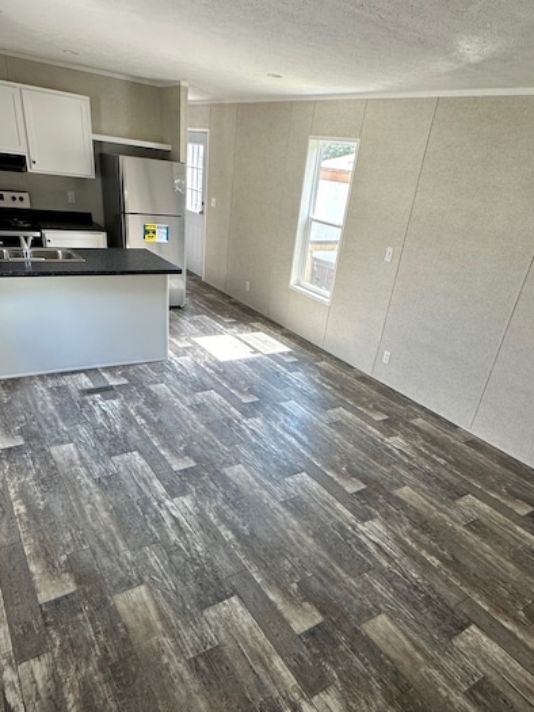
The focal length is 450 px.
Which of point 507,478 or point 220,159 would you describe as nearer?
point 507,478

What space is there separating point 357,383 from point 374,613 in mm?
2761

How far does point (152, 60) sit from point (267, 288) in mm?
2545

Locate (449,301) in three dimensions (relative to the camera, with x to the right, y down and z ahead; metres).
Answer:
(1.54, -0.41, 3.88)

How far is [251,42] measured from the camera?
319 cm

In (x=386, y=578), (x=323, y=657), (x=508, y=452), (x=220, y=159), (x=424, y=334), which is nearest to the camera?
(x=323, y=657)

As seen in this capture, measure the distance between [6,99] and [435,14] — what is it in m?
4.33

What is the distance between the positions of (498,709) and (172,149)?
5.94 metres

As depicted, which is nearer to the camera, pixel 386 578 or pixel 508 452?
pixel 386 578

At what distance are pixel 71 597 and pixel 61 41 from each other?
4.21m

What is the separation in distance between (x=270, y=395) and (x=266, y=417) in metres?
0.40

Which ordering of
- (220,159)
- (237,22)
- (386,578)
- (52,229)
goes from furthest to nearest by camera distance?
1. (220,159)
2. (52,229)
3. (237,22)
4. (386,578)

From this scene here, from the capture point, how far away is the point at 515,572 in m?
2.26

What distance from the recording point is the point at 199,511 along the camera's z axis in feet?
8.11

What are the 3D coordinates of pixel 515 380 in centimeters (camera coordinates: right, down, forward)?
(192, 22, 343)

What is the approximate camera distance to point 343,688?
1.58 meters

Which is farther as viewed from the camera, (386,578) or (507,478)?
(507,478)

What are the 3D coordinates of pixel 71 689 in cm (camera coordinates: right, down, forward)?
(-73, 125, 151)

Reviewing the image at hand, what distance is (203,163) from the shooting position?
7.26 m

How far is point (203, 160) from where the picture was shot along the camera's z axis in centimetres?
726

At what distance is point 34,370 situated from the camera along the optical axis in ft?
12.8

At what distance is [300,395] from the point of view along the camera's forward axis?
13.4 feet

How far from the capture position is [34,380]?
383 centimetres
